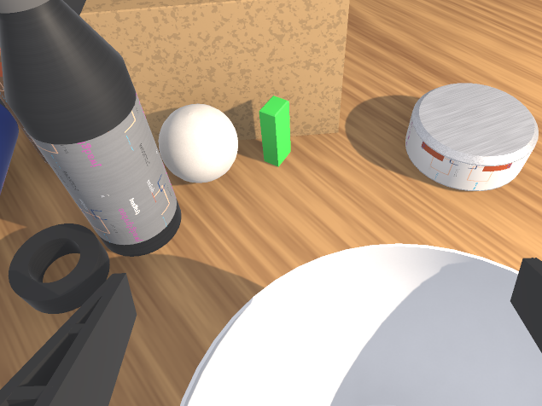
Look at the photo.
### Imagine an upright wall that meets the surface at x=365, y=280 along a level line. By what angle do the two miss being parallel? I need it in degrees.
15 degrees

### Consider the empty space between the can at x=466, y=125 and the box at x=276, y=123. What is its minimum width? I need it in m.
0.089 metres

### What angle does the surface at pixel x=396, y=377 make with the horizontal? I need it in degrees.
47 degrees

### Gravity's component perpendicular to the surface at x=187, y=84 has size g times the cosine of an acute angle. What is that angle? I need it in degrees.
90 degrees

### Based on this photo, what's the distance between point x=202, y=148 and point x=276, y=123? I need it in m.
0.054 metres

